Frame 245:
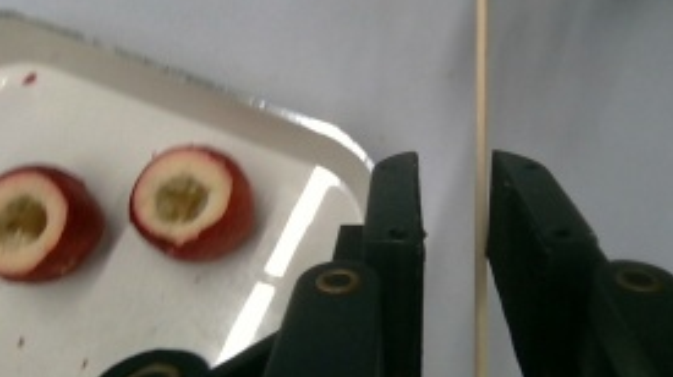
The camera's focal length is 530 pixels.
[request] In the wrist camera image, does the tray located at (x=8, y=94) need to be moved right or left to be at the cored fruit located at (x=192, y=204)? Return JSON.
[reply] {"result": "right"}
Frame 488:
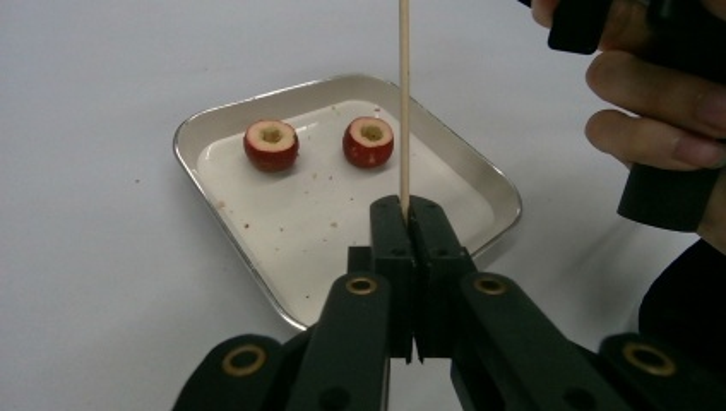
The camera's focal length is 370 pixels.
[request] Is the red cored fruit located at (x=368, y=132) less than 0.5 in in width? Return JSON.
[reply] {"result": false}
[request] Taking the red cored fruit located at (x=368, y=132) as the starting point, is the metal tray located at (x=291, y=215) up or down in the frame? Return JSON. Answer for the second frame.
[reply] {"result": "down"}
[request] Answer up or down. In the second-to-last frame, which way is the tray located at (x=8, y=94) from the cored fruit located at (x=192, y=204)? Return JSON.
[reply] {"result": "up"}
